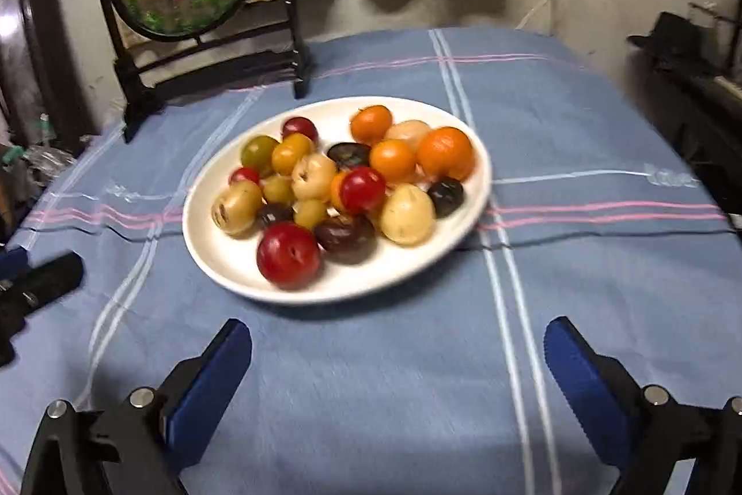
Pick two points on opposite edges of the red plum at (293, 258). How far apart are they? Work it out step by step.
Physical size ≈ 4.2 cm
Endpoints: (258, 241), (318, 271)
Apparent size = √((318 - 258)² + (271 - 241)²) = 67 px
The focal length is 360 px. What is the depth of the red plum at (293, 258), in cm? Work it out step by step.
Distance from the camera = focal length × physical size / apparent size = 360 × 4.2 / 67 = 22.6 cm
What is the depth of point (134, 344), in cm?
20.2
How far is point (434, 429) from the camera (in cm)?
15.8
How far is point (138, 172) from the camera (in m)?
0.38
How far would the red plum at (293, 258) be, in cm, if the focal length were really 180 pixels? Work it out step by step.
Distance from the camera = focal length × physical size / apparent size = 180 × 4.2 / 67 = 11.3 cm
